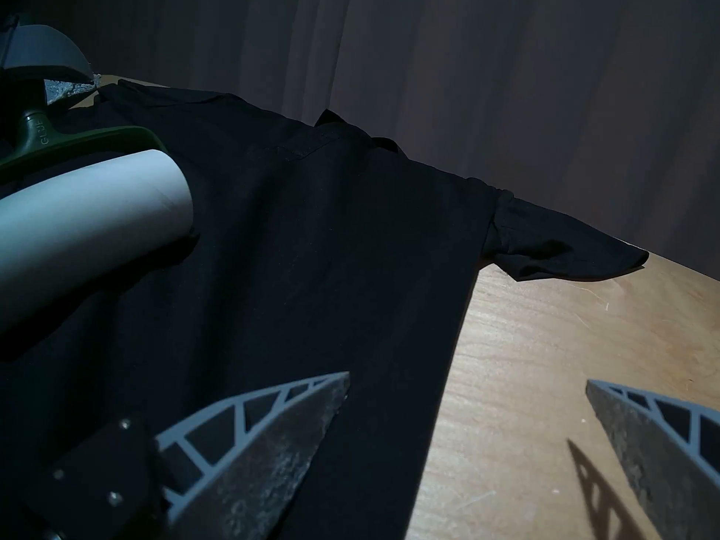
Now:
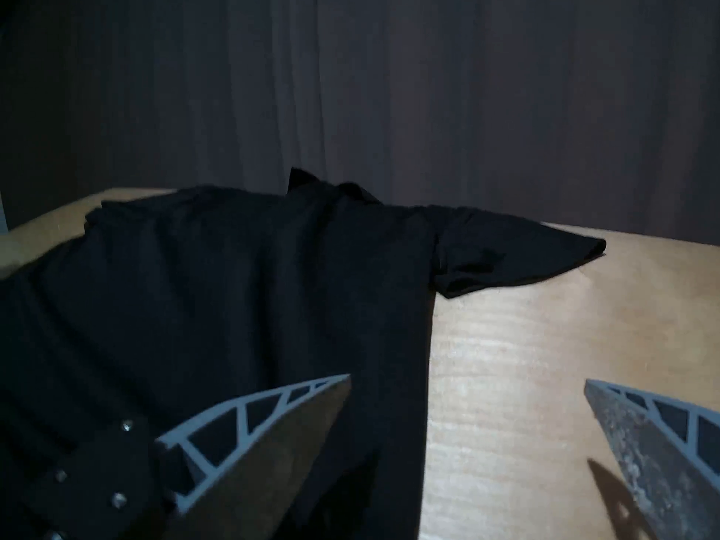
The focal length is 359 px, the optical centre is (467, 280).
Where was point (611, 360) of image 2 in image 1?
[655, 376]
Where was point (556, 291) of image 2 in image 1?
[595, 293]
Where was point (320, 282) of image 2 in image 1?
[353, 225]
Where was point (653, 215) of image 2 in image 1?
[644, 235]
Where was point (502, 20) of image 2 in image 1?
[551, 4]
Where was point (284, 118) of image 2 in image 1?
[297, 42]
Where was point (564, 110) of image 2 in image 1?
[588, 111]
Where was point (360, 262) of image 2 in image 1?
[395, 213]
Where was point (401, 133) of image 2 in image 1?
[417, 89]
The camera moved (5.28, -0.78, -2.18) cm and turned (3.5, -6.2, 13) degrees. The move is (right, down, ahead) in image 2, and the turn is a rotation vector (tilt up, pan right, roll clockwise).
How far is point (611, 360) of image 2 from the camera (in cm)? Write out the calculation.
Match in image 1: (655, 376)
Lens distortion: too large to triangulate
Depth ≈ 19.5 cm
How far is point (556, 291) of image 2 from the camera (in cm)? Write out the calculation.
Match in image 1: (595, 293)
Lens distortion: small
With the camera's turn undone = (595, 293) rotated by (-3.5, 6.2, -13) degrees = (643, 281)
Shift in x = 643 − 556 = 87 px
Pixels from centre = 643 − 467 = 176 px
Depth = (focal length × move right − pixels from centre × move ahead) / shift = (359 × 5.28 − 176 × (-2.18)) / 87 = (1895.52 − (-383.68)) / 87 = 2279.2 / 87 = 26.2 cm
